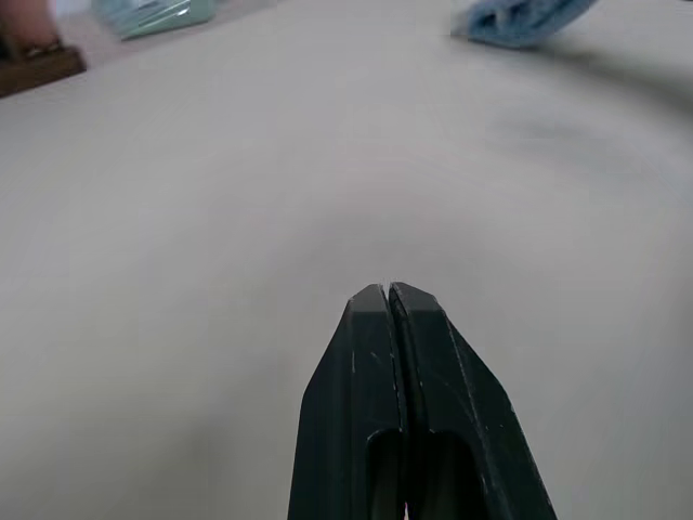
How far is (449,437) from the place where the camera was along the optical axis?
0.191ft

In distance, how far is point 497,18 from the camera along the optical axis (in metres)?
0.403

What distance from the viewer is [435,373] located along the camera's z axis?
0.214ft

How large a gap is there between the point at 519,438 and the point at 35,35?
1.633 feet

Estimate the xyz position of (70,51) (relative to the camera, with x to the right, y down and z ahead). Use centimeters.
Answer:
(-26.2, -20.0, 39.9)

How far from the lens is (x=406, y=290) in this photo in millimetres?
85

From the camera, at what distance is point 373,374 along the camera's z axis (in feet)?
0.214

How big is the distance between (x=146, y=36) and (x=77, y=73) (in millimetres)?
116

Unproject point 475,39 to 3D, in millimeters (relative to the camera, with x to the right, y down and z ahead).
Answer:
(130, -224, 425)

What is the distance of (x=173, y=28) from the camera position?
0.508 metres

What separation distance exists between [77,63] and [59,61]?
0.051ft

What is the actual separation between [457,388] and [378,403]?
0.48 inches

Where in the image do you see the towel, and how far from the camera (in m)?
(521, 21), 0.391 m

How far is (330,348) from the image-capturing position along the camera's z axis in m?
0.073

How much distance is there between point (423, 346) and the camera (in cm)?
7.0
